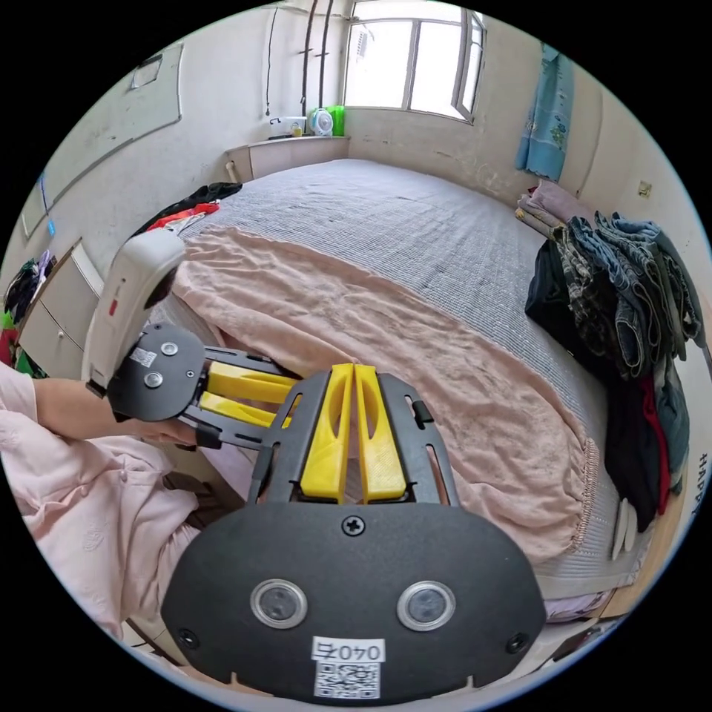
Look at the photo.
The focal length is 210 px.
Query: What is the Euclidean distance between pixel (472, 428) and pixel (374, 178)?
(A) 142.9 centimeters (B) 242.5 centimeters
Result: A
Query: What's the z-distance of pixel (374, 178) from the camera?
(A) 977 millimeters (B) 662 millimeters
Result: A
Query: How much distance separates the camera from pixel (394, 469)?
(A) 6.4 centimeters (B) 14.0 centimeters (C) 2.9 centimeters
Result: A
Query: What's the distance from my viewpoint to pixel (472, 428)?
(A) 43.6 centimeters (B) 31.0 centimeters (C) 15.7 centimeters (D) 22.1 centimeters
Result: D
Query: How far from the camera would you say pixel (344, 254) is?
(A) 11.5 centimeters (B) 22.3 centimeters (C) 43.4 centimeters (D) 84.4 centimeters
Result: C
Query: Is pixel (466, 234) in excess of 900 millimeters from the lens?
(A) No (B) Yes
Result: A
